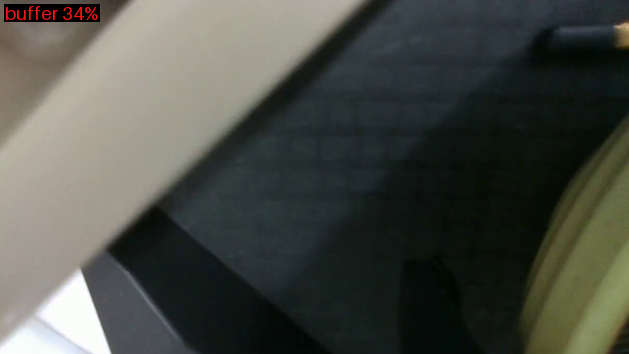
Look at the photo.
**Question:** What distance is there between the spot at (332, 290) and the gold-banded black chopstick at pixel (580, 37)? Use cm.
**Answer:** 11.5 cm

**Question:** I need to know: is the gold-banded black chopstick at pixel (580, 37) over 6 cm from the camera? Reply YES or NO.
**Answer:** YES

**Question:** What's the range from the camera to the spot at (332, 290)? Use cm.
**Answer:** 17.0 cm

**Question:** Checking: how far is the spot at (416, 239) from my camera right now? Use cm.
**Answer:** 16.5 cm

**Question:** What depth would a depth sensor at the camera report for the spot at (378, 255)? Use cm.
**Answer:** 16.6 cm

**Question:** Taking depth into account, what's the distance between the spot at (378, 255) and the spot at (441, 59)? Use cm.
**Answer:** 6.9 cm

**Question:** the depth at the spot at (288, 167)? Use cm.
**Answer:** 15.3 cm

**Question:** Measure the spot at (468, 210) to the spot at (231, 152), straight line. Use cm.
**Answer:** 8.3 cm

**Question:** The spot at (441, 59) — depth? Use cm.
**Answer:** 14.3 cm

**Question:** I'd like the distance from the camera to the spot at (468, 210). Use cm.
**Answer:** 16.2 cm

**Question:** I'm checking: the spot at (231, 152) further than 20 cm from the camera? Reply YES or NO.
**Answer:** NO

